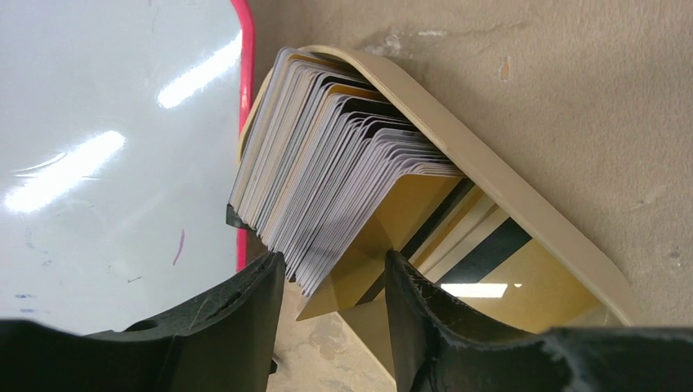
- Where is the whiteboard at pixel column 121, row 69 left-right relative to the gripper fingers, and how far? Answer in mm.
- 100 mm left
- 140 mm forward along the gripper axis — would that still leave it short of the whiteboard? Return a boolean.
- false
